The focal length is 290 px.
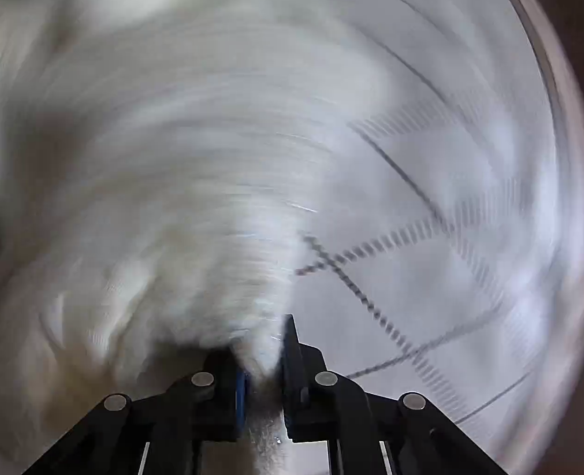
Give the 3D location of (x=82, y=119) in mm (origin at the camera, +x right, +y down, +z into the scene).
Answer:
(-101, -60, 103)

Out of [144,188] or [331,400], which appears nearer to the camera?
[331,400]

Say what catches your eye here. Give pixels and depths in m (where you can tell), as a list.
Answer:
- cream sweater [173,193]: 0.105 m
- patterned bedspread [452,222]

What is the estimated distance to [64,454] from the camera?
3.5cm

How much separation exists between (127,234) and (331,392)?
9.7 cm

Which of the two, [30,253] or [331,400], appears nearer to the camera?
[331,400]

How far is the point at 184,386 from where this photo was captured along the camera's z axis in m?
0.072

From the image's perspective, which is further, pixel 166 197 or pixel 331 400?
pixel 166 197

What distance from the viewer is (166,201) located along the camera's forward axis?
0.342 ft

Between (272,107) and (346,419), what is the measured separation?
0.117 metres

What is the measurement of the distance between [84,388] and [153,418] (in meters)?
0.080

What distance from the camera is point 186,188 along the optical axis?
0.105 metres

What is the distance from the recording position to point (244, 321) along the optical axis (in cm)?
9.5

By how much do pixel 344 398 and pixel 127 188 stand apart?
0.369ft

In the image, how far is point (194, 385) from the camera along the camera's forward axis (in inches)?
2.87

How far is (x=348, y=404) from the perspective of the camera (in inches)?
2.65

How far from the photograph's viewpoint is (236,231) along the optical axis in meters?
0.104

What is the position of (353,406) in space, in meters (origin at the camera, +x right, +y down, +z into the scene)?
(0.018, 0.045, 0.066)
